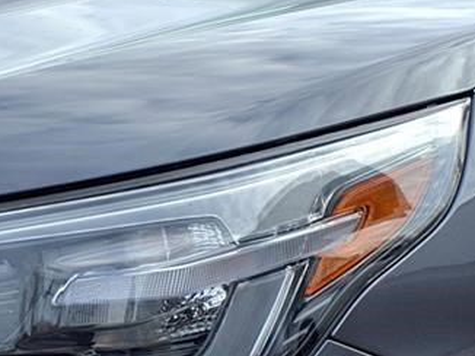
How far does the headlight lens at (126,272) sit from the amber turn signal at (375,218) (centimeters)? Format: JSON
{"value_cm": 22}

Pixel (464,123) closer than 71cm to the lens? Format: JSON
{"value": false}

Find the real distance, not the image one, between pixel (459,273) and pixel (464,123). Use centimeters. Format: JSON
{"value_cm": 14}

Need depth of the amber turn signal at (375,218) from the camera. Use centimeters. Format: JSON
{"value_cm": 160}

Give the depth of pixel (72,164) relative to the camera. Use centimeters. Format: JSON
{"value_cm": 156}

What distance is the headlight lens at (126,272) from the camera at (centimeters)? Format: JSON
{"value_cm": 153}

